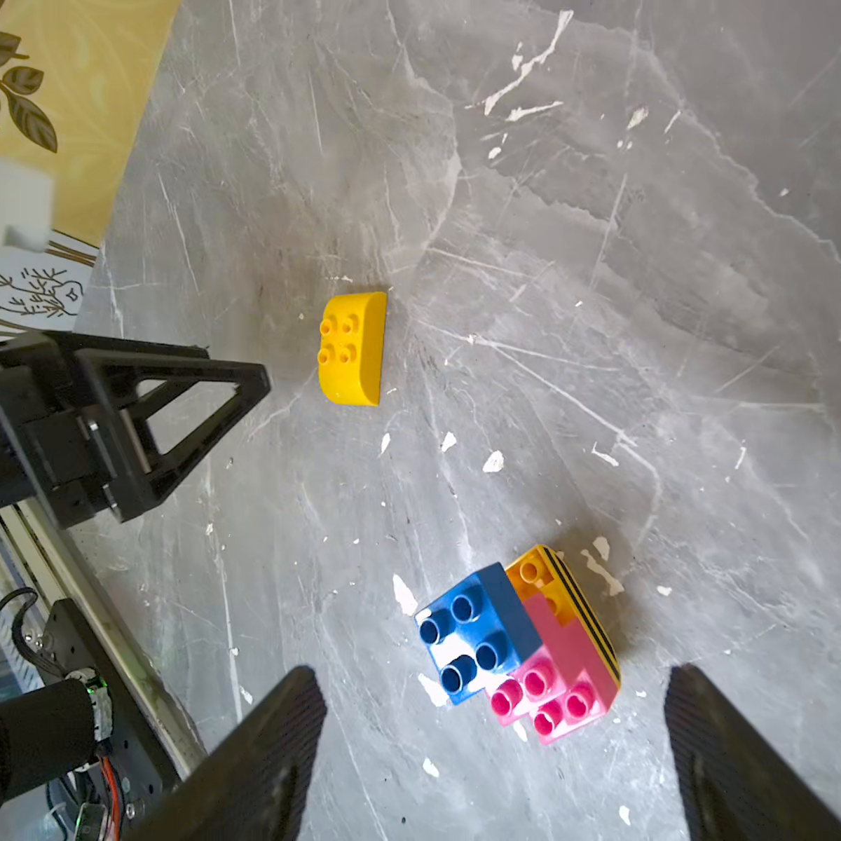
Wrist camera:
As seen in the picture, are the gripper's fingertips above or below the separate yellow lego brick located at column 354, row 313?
Below.
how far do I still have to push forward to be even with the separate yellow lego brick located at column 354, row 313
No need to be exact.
~20 centimeters.
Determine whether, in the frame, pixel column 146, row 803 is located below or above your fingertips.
Below.
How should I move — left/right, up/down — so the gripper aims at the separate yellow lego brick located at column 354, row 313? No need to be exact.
Left 8 centimeters, up 2 centimeters.
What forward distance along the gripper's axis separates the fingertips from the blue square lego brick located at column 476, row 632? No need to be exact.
~5 centimeters.
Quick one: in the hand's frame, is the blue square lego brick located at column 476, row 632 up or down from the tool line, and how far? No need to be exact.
Down 4 centimeters.
